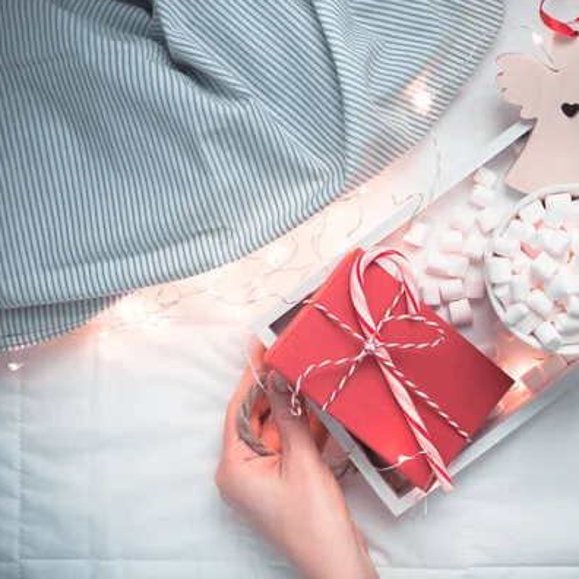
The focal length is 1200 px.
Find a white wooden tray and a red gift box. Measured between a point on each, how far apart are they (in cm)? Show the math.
White wooden tray: at (487, 328), depth ≈ 76.4 cm
Red gift box: at (370, 385), depth ≈ 71.4 cm
Offset in the image plane ≈ 8.0 cm
Depth offset = 76.4 - 71.4 = 5.0 cm
Straight-line distance = √(offset in the image plane² + depth offset²) = √(8.0² + 5.0²) = 9.4 cm
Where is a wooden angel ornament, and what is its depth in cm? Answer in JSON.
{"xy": [570, 111], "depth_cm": 74.4}
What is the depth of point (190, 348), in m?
0.784
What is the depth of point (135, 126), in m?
0.736
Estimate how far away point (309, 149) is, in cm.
74.6
